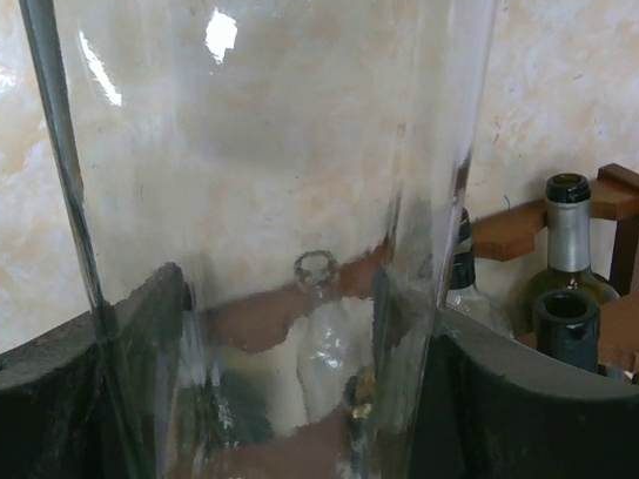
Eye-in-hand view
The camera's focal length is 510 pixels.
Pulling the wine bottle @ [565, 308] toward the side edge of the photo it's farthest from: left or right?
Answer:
left
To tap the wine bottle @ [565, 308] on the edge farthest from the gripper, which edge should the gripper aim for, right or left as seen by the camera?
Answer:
right
